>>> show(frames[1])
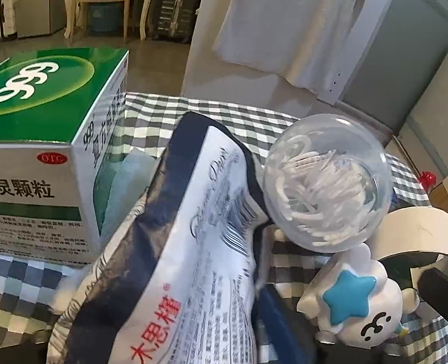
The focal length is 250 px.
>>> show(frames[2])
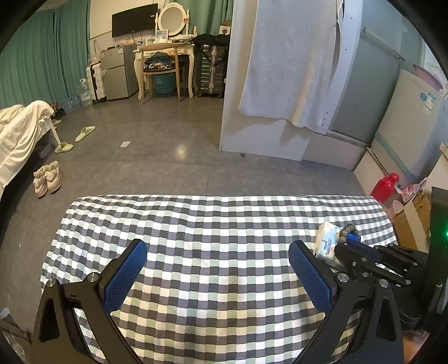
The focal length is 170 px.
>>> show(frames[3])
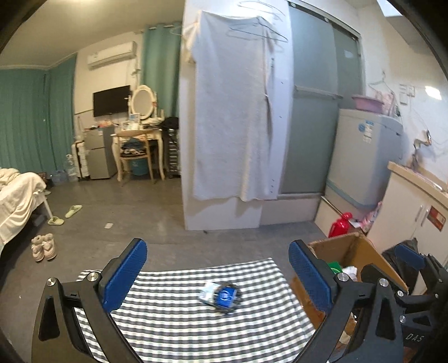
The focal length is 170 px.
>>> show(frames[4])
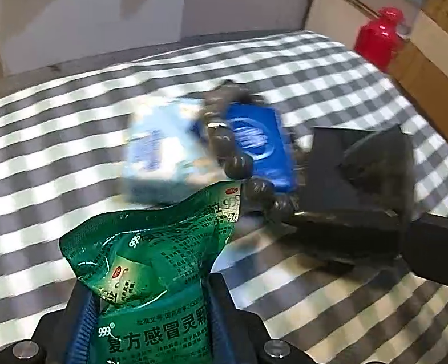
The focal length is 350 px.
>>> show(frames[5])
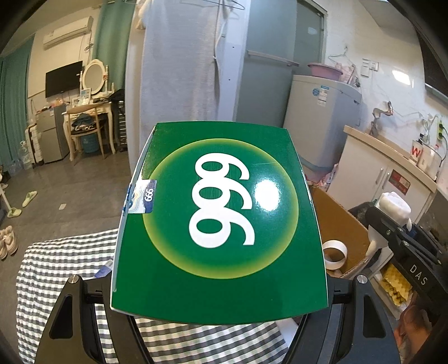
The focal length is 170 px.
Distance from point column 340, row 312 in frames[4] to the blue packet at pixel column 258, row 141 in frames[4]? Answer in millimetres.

roughly 83 mm

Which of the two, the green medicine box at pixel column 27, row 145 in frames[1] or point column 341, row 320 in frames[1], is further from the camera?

point column 341, row 320 in frames[1]

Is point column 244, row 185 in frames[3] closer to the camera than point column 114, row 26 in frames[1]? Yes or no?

yes

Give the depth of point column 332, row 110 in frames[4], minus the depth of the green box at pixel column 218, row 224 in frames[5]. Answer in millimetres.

161 mm

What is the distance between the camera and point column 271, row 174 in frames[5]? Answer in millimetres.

roughly 68 mm

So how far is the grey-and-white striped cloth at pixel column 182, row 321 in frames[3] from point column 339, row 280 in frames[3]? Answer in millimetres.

roughly 355 mm

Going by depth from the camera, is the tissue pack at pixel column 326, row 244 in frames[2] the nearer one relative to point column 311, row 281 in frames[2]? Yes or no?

no

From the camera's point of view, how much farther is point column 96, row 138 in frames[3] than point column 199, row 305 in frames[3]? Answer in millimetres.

roughly 1709 mm

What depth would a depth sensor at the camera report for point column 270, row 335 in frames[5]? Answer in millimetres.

roughly 206 mm

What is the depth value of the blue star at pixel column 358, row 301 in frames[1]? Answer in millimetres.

roughly 95 mm

